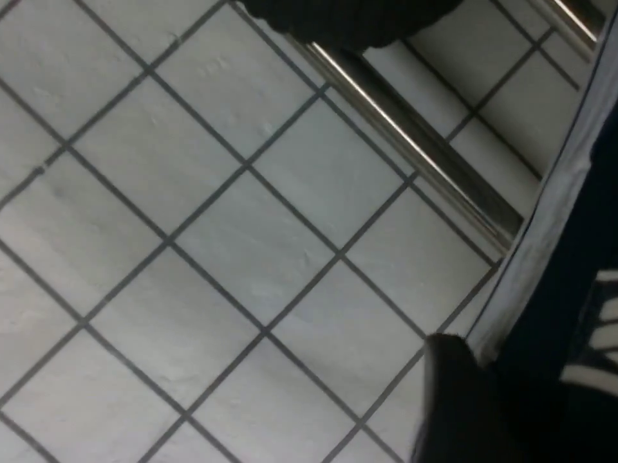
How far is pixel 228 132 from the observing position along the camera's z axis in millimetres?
219

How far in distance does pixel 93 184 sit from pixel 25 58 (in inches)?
2.02

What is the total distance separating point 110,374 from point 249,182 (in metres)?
0.08

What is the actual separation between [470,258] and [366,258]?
0.134 ft

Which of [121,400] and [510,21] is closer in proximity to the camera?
[121,400]

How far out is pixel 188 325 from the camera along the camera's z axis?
209mm

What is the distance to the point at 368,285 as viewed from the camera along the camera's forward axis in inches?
8.55

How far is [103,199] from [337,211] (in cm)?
8.5

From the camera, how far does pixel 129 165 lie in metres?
0.21

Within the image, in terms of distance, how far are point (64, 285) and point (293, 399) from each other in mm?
90

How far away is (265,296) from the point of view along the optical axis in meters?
0.21

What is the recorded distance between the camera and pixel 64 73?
0.21 metres

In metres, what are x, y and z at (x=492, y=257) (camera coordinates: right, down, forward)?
(0.071, 0.010, 0.226)

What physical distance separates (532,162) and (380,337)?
3.61 inches

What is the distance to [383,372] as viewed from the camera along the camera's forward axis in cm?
21.3

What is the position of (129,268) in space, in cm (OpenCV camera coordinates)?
(-6.4, 1.3, 21.0)

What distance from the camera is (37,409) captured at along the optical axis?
7.98 inches

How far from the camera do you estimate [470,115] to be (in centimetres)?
22.9

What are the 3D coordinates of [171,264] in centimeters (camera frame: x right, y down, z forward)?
(-5.0, 1.2, 21.1)
